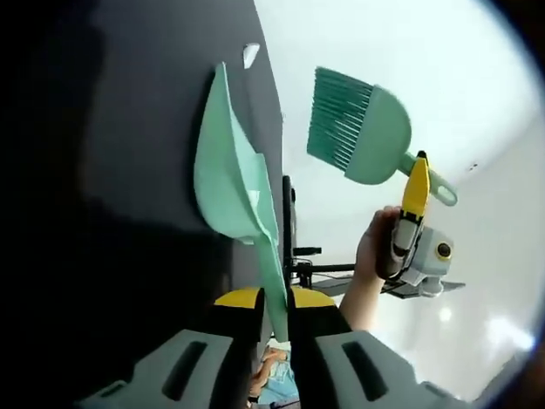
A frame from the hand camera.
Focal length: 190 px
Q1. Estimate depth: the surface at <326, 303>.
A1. About 88 millimeters.

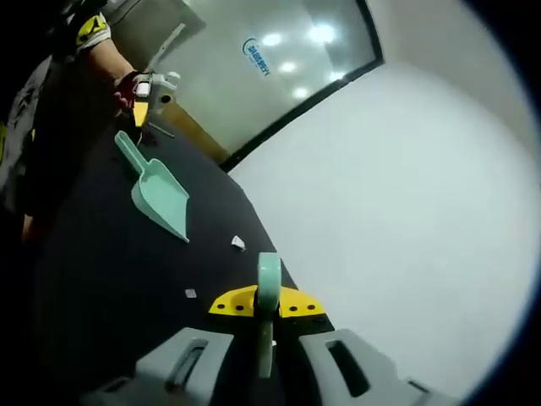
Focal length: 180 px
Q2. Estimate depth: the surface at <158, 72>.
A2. About 584 millimeters.

